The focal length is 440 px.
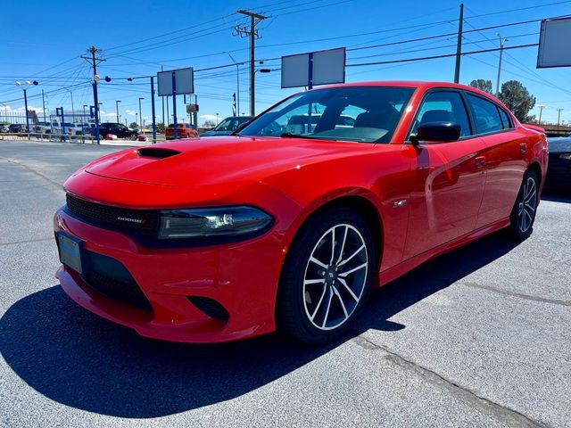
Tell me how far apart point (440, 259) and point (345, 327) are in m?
1.97

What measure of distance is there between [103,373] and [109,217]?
79 centimetres

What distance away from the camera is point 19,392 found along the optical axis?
2.07m

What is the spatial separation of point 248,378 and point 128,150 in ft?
5.95

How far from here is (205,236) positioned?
201 centimetres

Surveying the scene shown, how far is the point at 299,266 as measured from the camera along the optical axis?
2236 mm

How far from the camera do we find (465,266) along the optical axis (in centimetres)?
402

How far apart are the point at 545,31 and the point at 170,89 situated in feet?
87.9

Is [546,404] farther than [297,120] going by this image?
No

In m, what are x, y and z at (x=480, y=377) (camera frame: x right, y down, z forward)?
(0.99, 0.83, 2.24)

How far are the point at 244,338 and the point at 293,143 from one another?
131cm

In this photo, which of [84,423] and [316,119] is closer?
[84,423]

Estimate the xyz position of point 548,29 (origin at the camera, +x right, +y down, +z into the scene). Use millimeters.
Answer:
(13517, -9478, 22703)

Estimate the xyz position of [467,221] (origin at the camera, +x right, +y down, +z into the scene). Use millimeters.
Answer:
(1470, 61, 3557)

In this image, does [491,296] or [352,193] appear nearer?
[352,193]

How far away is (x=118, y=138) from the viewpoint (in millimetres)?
46062

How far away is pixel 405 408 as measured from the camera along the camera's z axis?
1.99 metres

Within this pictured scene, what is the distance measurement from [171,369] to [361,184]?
1.43 metres

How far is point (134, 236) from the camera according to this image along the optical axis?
2.08 metres

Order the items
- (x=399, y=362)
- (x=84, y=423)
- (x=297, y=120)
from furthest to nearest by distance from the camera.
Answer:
(x=297, y=120) → (x=399, y=362) → (x=84, y=423)

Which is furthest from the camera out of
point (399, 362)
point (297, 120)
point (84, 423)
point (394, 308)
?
point (297, 120)

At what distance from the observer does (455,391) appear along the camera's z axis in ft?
6.95

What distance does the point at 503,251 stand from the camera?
14.8 feet
